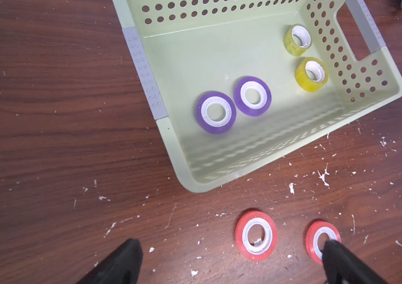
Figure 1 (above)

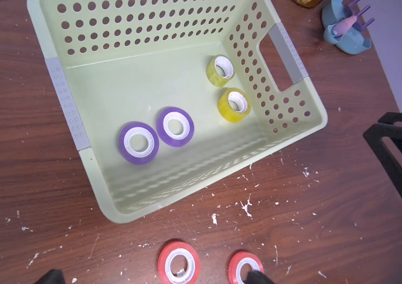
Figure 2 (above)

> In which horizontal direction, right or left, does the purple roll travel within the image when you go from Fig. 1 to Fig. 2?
Left
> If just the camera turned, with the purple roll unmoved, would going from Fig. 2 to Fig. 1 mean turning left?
Yes
